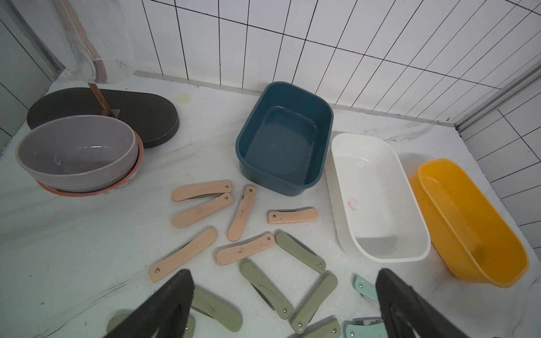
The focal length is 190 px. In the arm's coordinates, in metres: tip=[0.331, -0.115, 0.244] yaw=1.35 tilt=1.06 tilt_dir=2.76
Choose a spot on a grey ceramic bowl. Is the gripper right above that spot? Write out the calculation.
Grey ceramic bowl: at (76, 152)
Spot straight below the gripper: (237, 291)
Error right in the image ≈ -0.253 m
Error up in the image ≈ 0.160 m
Image right, in the arm's axes = (cos(yaw), sin(yaw)) = (cos(1.35), sin(1.35)) = (0.219, 0.976)
Image up, in the arm's axes = (-sin(yaw), cos(yaw)) = (-0.976, 0.219)
Move = error right × image right + error up × image up = -0.253 × (0.219, 0.976) + 0.160 × (-0.976, 0.219) = (-0.212, -0.212) m
Target = tip + move = (0.331, -0.115) + (-0.212, -0.212) = (0.119, -0.327) m
Distance to move = √((-0.212)² + (-0.212)²) = 0.300 m
Lined up (within 0.02 m)? 0.300 ≥ 0.02, so no
